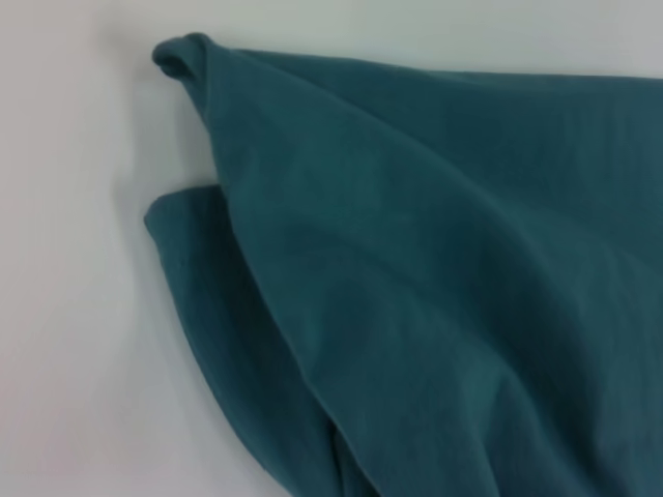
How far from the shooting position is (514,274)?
24.8 centimetres

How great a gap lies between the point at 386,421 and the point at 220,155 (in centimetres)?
11.2

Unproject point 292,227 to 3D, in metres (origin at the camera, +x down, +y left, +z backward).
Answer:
(-0.009, 0.012, -0.229)

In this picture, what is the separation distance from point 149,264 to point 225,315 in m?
0.031

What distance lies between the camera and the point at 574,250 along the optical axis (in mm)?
268

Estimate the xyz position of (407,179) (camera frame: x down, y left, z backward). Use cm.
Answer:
(-2.9, -3.3, -24.9)

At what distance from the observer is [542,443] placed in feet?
0.788

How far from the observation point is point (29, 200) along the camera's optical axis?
0.199 meters

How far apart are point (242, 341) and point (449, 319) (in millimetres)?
82

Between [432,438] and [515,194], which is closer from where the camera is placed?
[432,438]

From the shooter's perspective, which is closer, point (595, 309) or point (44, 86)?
point (44, 86)

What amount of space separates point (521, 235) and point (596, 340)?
0.167 ft

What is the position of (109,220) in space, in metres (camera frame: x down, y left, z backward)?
(-0.011, 0.070, -0.207)

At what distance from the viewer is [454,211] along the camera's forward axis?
25.0cm

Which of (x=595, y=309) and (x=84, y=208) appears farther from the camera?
(x=595, y=309)

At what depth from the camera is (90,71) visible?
0.714 ft

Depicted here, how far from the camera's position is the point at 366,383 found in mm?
225

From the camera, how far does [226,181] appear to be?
0.225m

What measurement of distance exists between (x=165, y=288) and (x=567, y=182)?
0.597ft

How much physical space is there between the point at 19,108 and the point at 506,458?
209 mm

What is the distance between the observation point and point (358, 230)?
0.240 meters
